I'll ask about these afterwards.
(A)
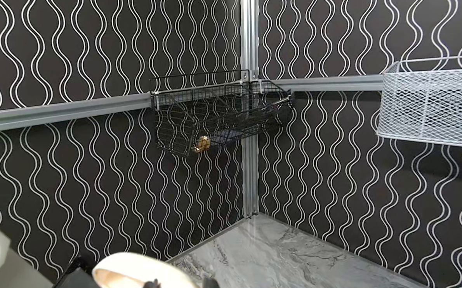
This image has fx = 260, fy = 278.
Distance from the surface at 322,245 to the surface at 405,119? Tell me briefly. About 37.5 centimeters.
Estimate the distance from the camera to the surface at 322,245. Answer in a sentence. It's about 73.5 centimeters away.
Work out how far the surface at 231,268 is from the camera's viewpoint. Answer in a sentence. I'd estimate 63.3 centimeters.
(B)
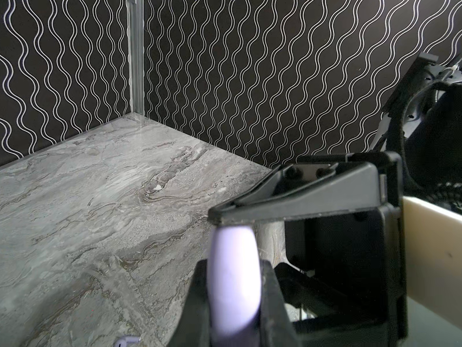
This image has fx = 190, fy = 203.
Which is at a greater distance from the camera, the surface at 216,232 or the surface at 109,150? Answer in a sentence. The surface at 109,150 is the more distant one.
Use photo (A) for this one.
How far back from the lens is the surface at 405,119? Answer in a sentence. The depth is 50.1 centimeters.
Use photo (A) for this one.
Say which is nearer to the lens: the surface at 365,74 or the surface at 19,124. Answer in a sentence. The nearer one is the surface at 19,124.
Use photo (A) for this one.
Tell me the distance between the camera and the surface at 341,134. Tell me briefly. 72.1 centimeters or so.
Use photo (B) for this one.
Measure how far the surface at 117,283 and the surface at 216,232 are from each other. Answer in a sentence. It's about 36.0 centimeters.
